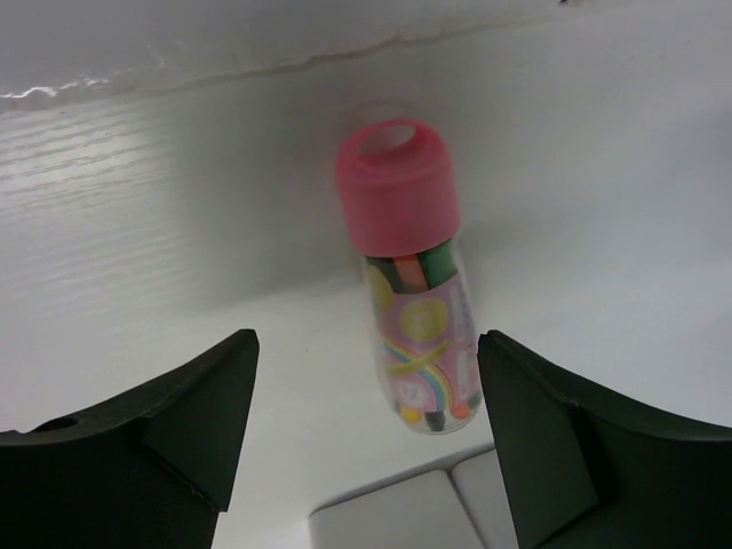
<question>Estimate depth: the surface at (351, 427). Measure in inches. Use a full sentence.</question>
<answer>The z-distance from the camera to the surface at (351, 427) is 9.6 inches.</answer>
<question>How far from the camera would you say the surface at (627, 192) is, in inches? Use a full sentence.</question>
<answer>Seen from the camera, the surface at (627, 192) lies at a depth of 8.6 inches.</answer>
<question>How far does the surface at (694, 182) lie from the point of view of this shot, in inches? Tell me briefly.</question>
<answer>The surface at (694, 182) is at a depth of 9.0 inches.</answer>
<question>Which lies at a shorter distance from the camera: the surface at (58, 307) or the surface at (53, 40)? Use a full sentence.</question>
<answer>Comparing the surface at (58, 307) with the surface at (53, 40), the nearer to the camera is the surface at (53, 40).</answer>
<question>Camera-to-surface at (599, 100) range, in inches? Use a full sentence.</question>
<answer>From where the picture was taken, the surface at (599, 100) is about 7.5 inches away.</answer>
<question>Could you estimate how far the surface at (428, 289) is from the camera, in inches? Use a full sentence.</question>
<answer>Looking through the camera, the surface at (428, 289) is about 6.7 inches away.</answer>
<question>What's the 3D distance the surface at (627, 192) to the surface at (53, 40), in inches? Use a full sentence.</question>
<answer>In the real scene, the surface at (627, 192) and the surface at (53, 40) are separated by 9.3 inches, point to point.</answer>
